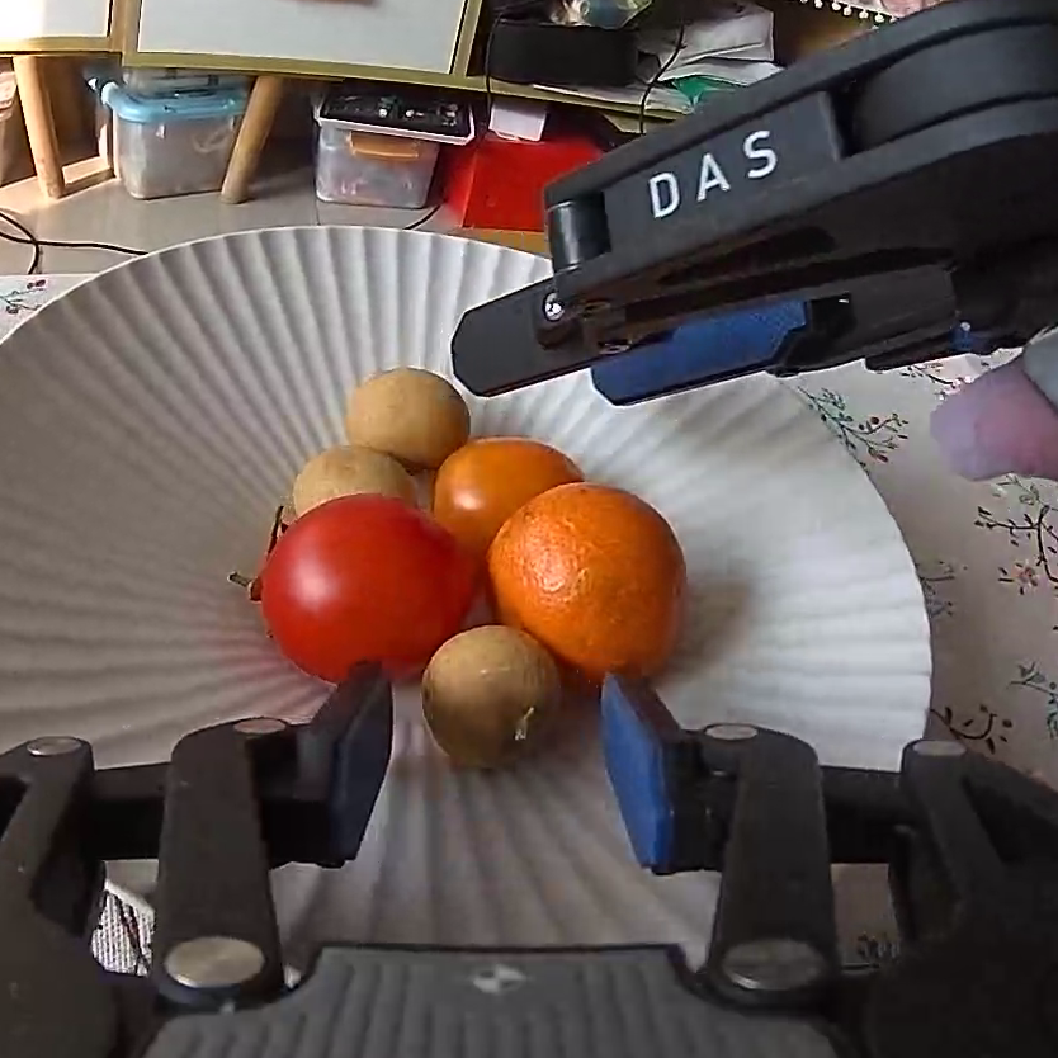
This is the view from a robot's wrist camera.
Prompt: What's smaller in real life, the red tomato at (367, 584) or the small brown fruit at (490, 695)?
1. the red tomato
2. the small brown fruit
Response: 2.

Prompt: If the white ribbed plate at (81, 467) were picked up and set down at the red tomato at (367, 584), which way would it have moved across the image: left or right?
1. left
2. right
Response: 2.

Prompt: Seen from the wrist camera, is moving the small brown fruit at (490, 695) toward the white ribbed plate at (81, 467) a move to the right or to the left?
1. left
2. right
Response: 1.

